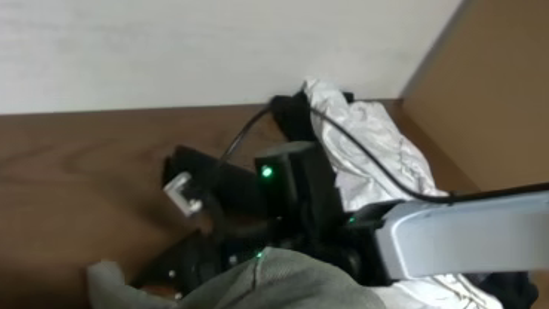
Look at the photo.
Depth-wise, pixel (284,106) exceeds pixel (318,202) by 47.2cm.
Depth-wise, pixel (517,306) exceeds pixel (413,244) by 30.1cm.
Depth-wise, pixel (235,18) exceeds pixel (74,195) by 14.1cm.
